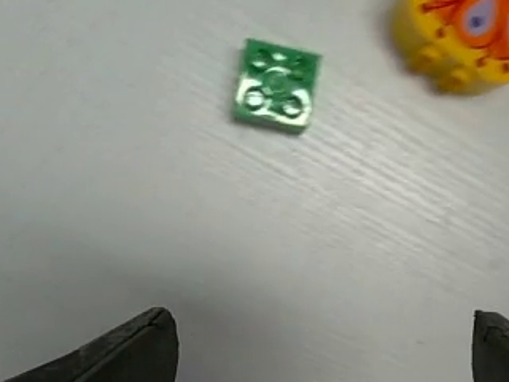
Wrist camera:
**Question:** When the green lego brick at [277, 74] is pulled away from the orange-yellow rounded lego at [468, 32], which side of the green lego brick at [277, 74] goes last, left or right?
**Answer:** right

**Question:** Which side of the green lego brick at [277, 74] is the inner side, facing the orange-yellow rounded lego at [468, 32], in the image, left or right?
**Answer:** right

